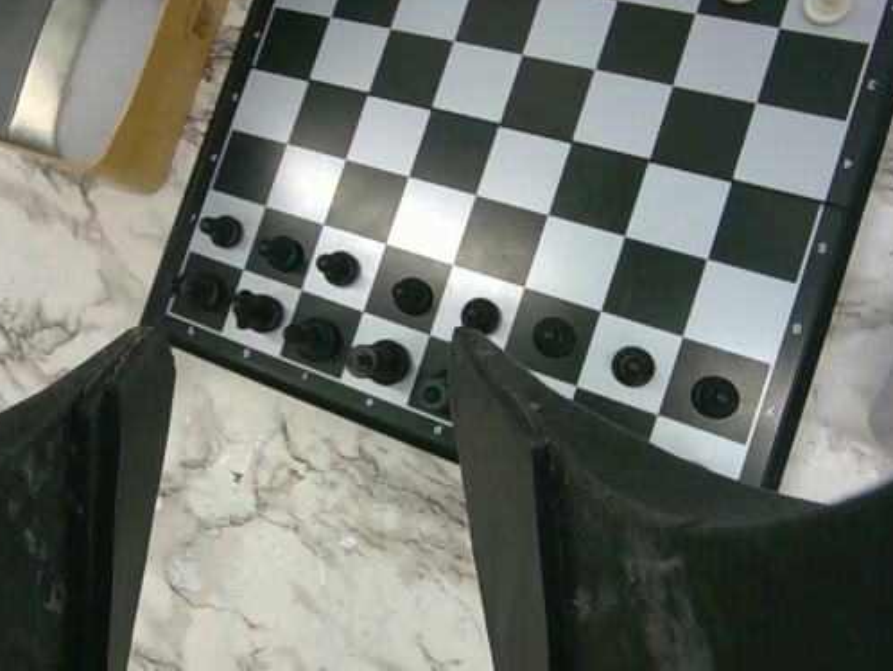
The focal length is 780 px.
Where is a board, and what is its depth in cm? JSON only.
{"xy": [580, 146], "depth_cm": 32.5}
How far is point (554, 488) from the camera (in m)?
0.078
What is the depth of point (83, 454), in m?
0.098
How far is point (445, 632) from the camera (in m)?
0.329
